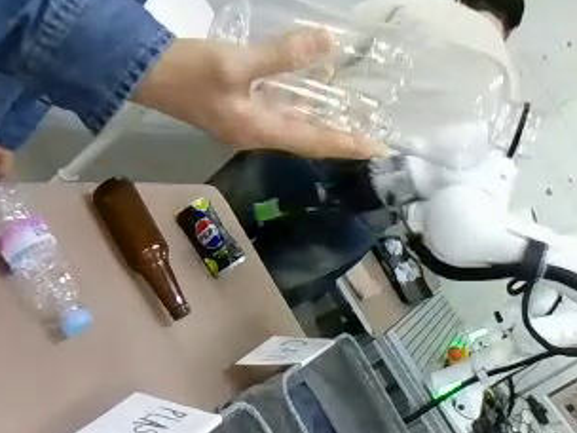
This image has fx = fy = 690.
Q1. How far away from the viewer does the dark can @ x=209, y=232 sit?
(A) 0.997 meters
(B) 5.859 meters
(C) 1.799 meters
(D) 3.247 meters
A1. (A) 0.997 meters

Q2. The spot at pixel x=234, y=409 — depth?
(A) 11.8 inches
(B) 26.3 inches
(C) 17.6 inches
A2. (B) 26.3 inches

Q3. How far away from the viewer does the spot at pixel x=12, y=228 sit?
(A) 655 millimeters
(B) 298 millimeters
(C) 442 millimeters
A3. (A) 655 millimeters

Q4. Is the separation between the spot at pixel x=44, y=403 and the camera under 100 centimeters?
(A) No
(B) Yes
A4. (B) Yes

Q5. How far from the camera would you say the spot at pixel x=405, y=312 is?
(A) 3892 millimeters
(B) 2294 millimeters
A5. (B) 2294 millimeters

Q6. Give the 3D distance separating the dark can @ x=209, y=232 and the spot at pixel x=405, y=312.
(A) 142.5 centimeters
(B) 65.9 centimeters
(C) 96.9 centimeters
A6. (A) 142.5 centimeters

